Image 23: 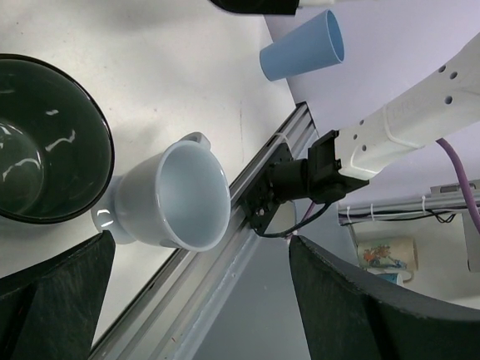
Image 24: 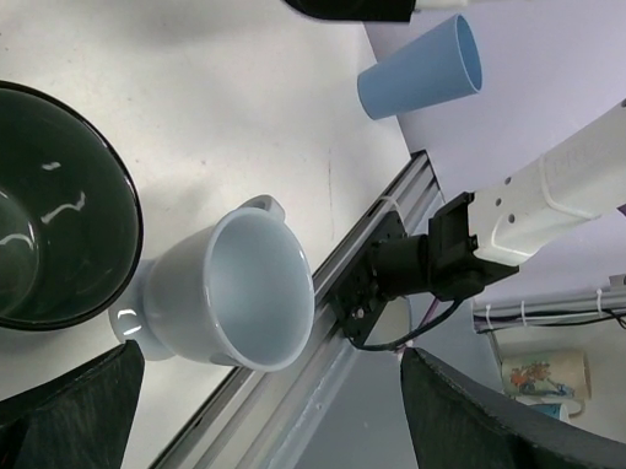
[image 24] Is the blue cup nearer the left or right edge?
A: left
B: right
B
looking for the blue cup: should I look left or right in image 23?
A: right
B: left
A
